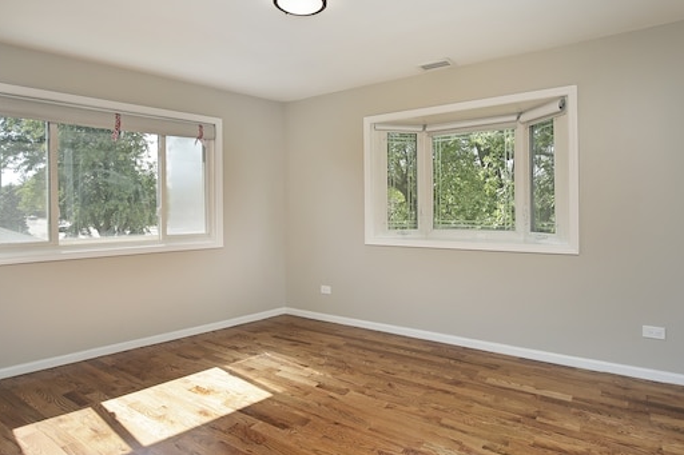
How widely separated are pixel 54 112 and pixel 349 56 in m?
2.51

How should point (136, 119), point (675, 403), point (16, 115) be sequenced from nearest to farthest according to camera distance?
point (675, 403)
point (16, 115)
point (136, 119)

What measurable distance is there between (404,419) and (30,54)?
3.95 meters

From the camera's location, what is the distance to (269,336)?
4513mm

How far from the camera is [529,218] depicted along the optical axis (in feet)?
13.0

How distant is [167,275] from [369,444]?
9.29 feet

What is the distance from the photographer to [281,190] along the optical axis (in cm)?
546

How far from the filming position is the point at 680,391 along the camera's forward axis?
118 inches

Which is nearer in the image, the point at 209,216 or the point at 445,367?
the point at 445,367

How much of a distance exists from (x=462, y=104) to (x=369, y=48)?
1073 mm

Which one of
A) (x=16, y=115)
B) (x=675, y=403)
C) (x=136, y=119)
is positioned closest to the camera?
(x=675, y=403)

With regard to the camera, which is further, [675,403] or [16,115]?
[16,115]

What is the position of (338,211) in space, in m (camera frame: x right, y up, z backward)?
(-0.03, 0.19, -4.98)

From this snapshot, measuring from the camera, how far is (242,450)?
7.90 ft

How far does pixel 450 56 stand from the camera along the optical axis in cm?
374

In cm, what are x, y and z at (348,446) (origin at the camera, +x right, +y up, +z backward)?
(4, -119, -242)

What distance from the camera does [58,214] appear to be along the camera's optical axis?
376 centimetres

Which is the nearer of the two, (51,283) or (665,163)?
(665,163)

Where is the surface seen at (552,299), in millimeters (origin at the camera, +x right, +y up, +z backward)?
(1749, -596, -3593)

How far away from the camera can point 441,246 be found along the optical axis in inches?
165

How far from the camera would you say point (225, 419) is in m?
2.76

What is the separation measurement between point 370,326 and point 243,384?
5.87ft

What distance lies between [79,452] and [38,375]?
4.83ft
